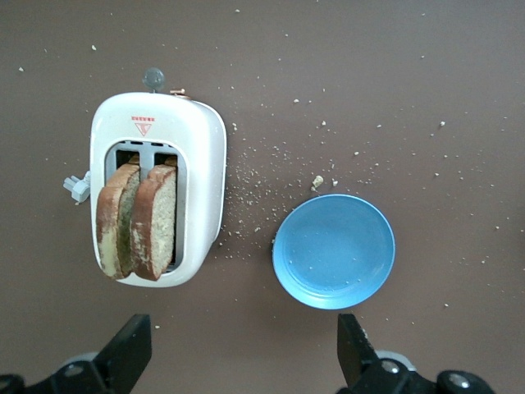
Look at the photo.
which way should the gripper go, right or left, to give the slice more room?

right

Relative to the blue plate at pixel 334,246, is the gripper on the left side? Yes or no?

yes

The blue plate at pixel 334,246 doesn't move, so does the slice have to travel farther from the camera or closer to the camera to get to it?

farther

